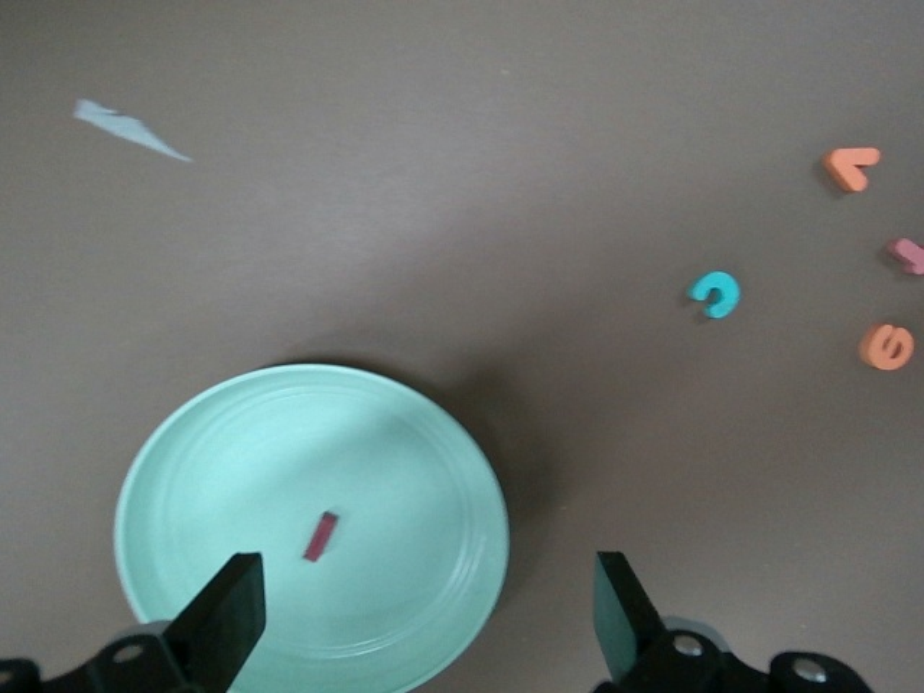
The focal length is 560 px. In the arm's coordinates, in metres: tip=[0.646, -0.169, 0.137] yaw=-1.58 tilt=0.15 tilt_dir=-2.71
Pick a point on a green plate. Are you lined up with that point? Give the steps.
Green plate: pixel (390, 461)
Going straight down, the gripper lands at: (430, 423)
Offset right in the picture ≈ -0.022 m
Offset up in the picture ≈ -0.024 m
Picture right, in the arm's axes = (cos(yaw), sin(yaw)) = (cos(-1.58), sin(-1.58)) = (-0.009, -1.000)
Picture up, in the arm's axes = (-sin(yaw), cos(yaw)) = (1.000, -0.009)
Move = offset right × picture right + offset up × picture up = -0.022 × (-0.009, -1.000) + (-0.024) × (1.000, -0.009) = (-0.024, 0.022) m
Target = tip + move = (0.646, -0.169) + (-0.024, 0.022) = (0.622, -0.147) m
Length of the move = √((-0.024)² + 0.022²) = 0.033 m
Lined up (within 0.02 m)? 0.033 ≥ 0.02, so no
